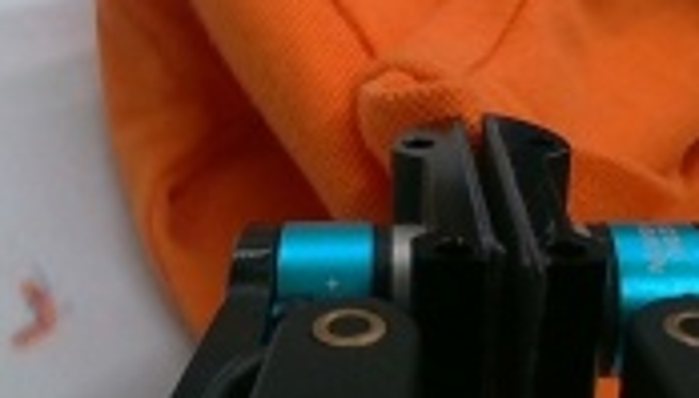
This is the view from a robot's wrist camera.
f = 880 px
How far off is the spot at (x=130, y=58) from whoever took this picture? I need it in centimeters.
Answer:
15.5 centimeters
Between the spot at (x=335, y=174) and the spot at (x=524, y=319), what's closest to the camera?
Answer:
the spot at (x=524, y=319)
please estimate depth for the spot at (x=106, y=154)
I need it in centimeters.
Answer:
15.7 centimeters
depth of the spot at (x=355, y=255)
I need it in centimeters.
Answer:
8.9 centimeters
Depth reading at the spot at (x=182, y=150)? I need it in centimeters.
Answer:
14.7 centimeters
From this vantage point, how far off is the spot at (x=106, y=239)? I need it in centimeters.
Answer:
14.6 centimeters
Please give distance of the spot at (x=524, y=319) from the spot at (x=182, y=150). I need it in centimeters.
Answer:
8.0 centimeters
